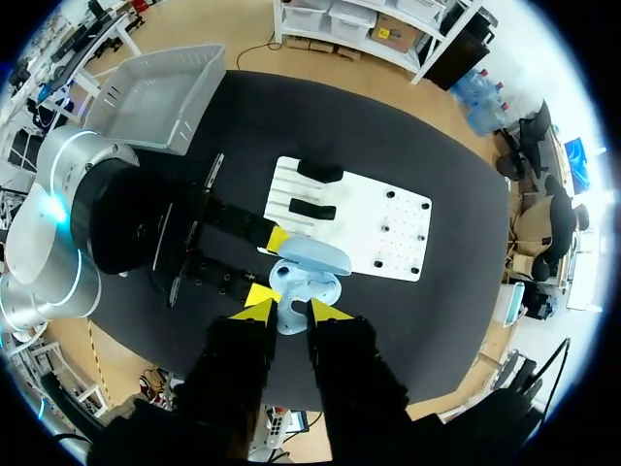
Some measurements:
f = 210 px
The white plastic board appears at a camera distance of 32cm.
